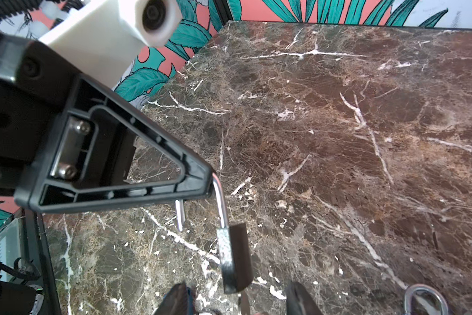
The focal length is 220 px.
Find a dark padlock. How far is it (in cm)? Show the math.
Location: (236, 268)
Opposite edges: (217, 234), (246, 230)
Size in pixels = √((246 − 217)² + (234 − 230)²) = 29 px
Real size ≈ 1.4 cm
Depth = focal length × real size / size in pixels = 220 × 1.4 / 29 = 10.6 cm
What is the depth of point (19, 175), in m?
0.105
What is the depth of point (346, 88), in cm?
37.2
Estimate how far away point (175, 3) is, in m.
0.145
